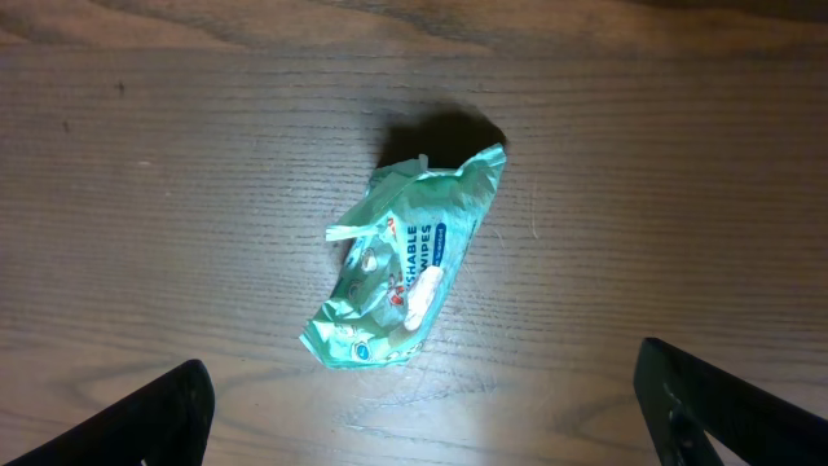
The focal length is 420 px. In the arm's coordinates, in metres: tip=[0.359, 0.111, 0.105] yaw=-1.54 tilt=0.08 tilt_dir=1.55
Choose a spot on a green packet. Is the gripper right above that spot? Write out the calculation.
Green packet: pixel (415, 219)
Going straight down, the gripper lands at: (426, 247)
Gap right in the picture ≈ -0.004 m
Gap up in the picture ≈ 0.011 m
Picture right, in the arm's axes = (cos(yaw), sin(yaw)) = (cos(-1.54), sin(-1.54)) = (0.031, -1.000)
Picture up, in the arm's axes = (-sin(yaw), cos(yaw)) = (1.000, 0.031)
Move = gap right * picture right + gap up * picture up = -0.004 * (0.031, -1.000) + 0.011 * (1.000, 0.031) = (0.011, 0.004) m
Target = tip + move = (0.359, 0.111) + (0.011, 0.004) = (0.370, 0.115) m
Length of the move = sqrt(0.011^2 + 0.004^2) = 0.012 m
Lined up (within 0.02 m)? 0.012 < 0.02, so yes
